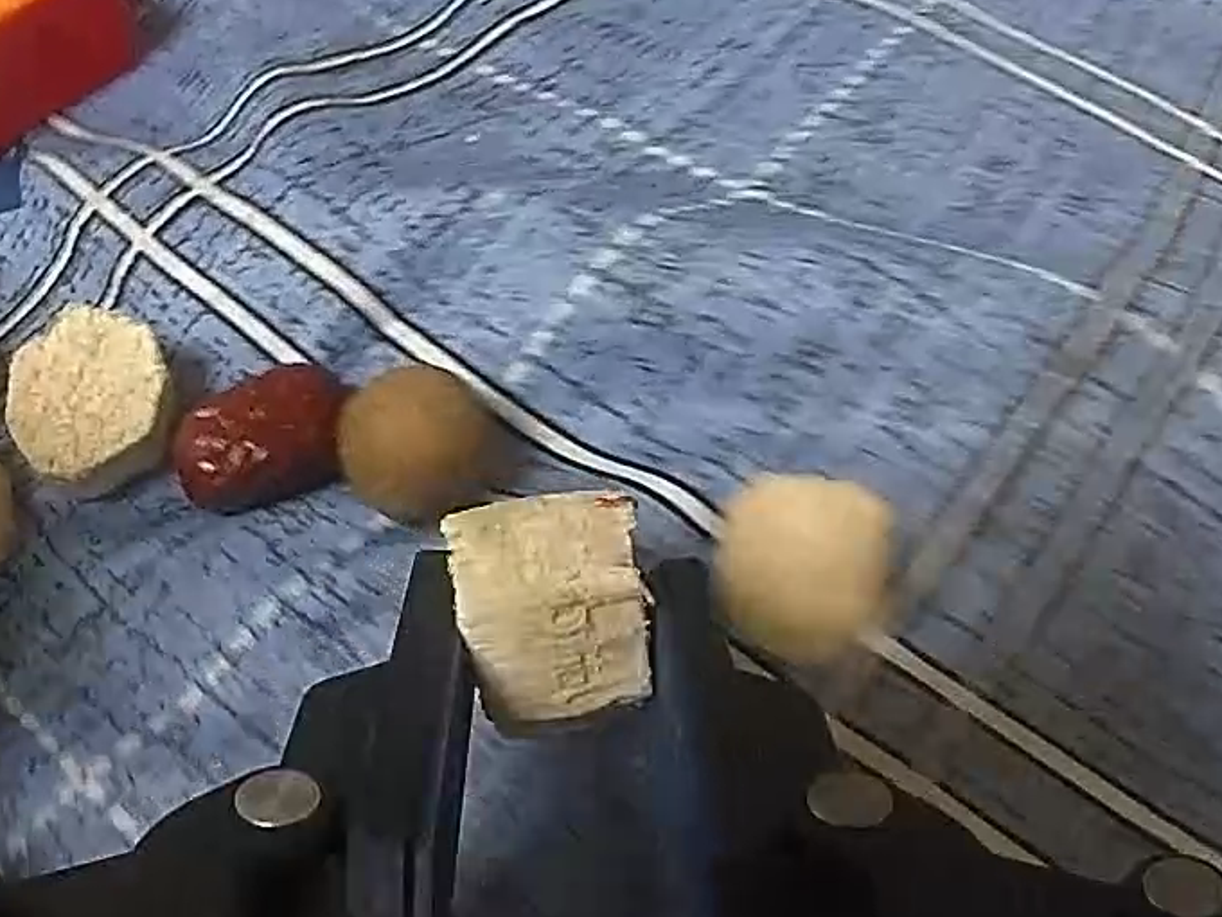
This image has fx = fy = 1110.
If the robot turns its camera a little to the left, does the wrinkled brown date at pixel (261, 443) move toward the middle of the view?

yes

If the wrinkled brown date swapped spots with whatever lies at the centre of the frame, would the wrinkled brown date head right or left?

right

